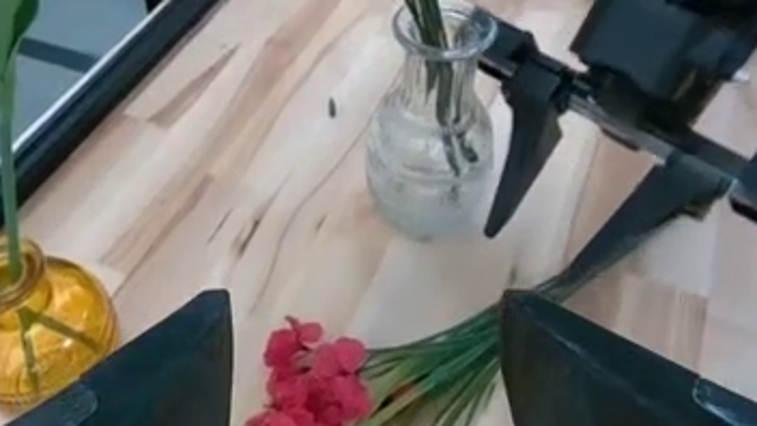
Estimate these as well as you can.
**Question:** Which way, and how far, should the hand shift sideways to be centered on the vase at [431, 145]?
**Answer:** Maybe 57 millimetres right.

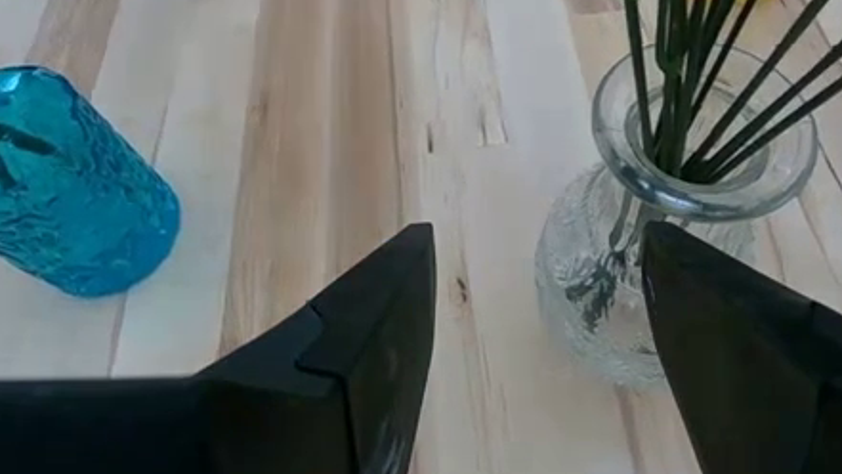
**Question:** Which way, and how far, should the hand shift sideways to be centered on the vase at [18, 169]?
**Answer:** Maybe 167 millimetres left.

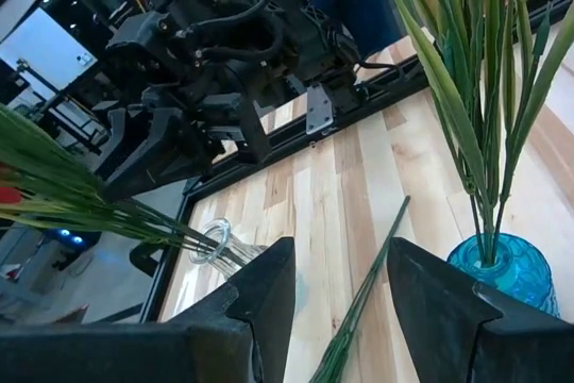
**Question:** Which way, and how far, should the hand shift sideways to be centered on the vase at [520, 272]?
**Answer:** Maybe 113 millimetres right.

